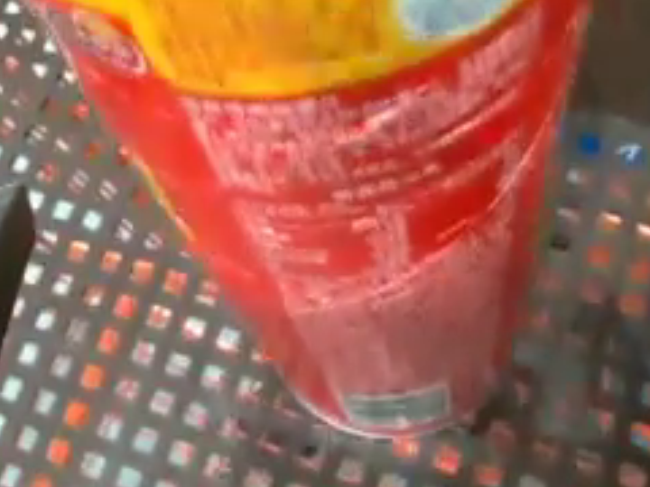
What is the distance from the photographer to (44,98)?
0.277 metres

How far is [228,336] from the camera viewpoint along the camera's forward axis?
9.87 inches

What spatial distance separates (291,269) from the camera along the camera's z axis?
0.125 meters

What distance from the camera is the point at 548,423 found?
9.31 inches

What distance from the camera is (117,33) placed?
0.274ft

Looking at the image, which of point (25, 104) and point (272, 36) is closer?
point (272, 36)

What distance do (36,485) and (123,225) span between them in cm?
7.8

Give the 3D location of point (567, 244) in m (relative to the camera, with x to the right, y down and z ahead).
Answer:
(0.066, 0.000, 0.248)

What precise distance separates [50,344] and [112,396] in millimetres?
24

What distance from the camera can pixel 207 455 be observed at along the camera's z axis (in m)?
0.244

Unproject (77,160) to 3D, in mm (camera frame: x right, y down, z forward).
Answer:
(-75, -25, 270)

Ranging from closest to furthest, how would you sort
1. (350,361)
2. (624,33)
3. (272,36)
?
(272,36)
(350,361)
(624,33)

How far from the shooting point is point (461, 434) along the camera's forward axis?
0.237 m

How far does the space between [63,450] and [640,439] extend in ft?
0.516

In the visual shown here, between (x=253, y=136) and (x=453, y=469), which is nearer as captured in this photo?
(x=253, y=136)

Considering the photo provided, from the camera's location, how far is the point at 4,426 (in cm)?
25.2

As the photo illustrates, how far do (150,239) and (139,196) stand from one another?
14 mm

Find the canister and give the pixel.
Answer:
[361, 98]
